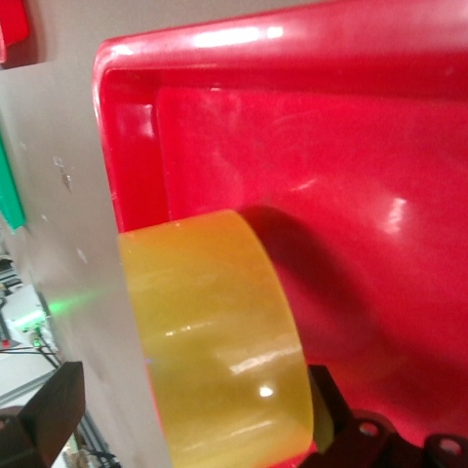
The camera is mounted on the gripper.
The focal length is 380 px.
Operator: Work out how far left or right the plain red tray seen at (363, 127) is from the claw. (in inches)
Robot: right by 2.2
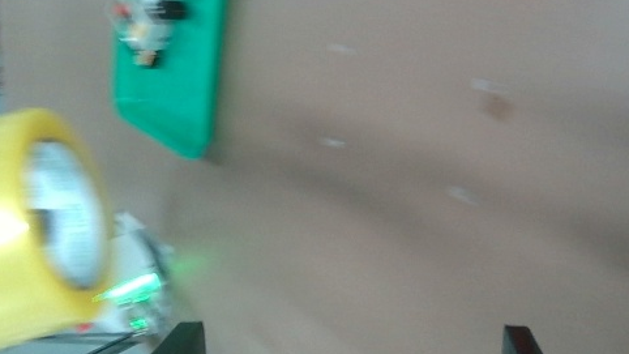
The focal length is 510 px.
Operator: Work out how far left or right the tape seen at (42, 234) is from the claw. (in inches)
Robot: left by 5.5
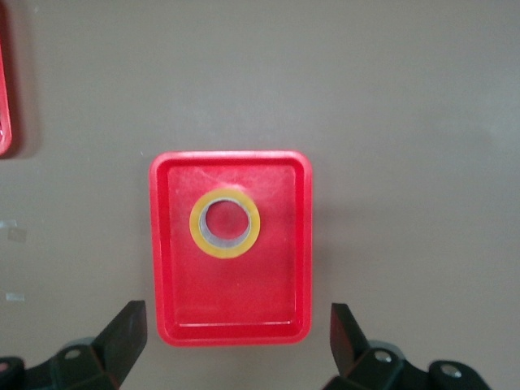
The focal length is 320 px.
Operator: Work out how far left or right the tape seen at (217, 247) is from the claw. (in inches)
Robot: left by 2.2
